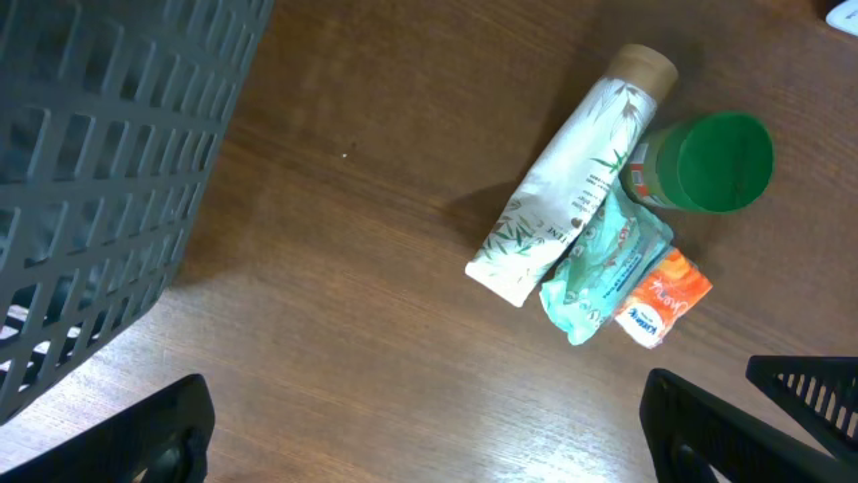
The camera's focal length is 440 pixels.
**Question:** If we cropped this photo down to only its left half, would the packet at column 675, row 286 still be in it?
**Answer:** No.

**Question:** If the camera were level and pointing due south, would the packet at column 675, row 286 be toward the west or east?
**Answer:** West.

